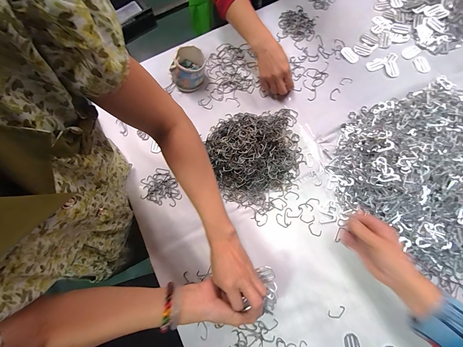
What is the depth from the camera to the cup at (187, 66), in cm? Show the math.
Opposite edges: (187, 46), (187, 92)
Real size across the line of sight ≈ 11.8 cm
Size in the image = 92 − 46 = 46 px
Focal length ≈ 240 px
Depth = focal length × real size / size in the image = 240 × 11.8 / 46 = 61.6 cm
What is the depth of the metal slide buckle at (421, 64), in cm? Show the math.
Opposite edges: (417, 56), (426, 73)
Real size across the line of sight ≈ 5.0 cm
Size in the image = √((426 − 417)² + (73 − 56)²) = 19 px
Depth = focal length × real size / size in the image = 240 × 5.0 / 19 = 63.2 cm
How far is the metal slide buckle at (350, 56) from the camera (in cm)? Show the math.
Opposite edges: (342, 48), (356, 62)
Real size across the line of sight ≈ 5.3 cm
Size in the image = √((356 − 342)² + (62 − 48)²) = 20 px
Depth = focal length × real size / size in the image = 240 × 5.3 / 20 = 63.6 cm
